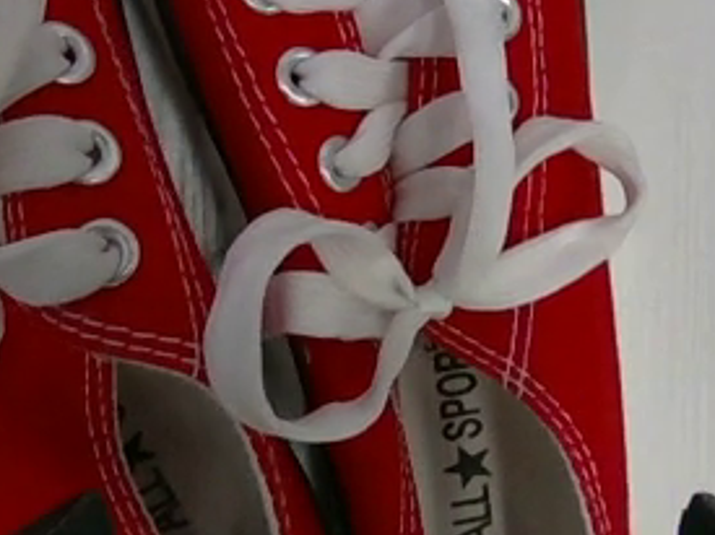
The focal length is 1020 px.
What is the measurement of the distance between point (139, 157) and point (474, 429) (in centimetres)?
8.4

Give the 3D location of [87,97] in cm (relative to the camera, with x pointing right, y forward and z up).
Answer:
(-3.9, 15.5, 2.4)

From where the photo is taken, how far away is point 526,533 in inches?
7.89

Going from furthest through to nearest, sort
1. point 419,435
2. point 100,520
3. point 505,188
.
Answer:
point 419,435 > point 505,188 > point 100,520

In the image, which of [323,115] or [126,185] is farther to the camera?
[323,115]

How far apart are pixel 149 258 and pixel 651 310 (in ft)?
0.477

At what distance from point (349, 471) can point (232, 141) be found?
0.060m

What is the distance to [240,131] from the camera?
0.177 metres

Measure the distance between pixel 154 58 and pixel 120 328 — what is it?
67 millimetres

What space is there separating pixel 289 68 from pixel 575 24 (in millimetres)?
60

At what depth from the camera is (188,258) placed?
159 mm

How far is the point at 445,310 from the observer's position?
17.9cm

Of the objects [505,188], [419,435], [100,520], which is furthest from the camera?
[419,435]

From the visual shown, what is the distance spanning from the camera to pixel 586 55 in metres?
0.203

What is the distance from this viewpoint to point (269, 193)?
176 millimetres

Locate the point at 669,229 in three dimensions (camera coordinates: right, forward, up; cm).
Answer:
(7.8, 25.3, 0.9)

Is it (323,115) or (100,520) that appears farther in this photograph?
(323,115)

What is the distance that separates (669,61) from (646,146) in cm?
2.1

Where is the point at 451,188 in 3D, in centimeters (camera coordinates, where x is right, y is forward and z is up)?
(1.6, 18.0, 1.3)

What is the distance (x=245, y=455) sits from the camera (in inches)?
6.39

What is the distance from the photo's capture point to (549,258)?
18.2cm

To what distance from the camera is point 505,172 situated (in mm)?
171
